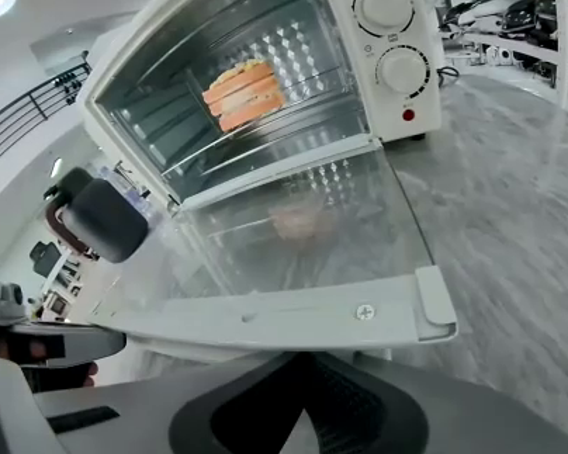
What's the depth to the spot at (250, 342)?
about 9.9 cm
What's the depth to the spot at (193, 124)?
about 41.2 cm
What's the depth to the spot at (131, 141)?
about 28.3 cm
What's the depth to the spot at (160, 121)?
about 33.9 cm
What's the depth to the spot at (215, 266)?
about 23.9 cm
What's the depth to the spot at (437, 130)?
about 22.6 cm
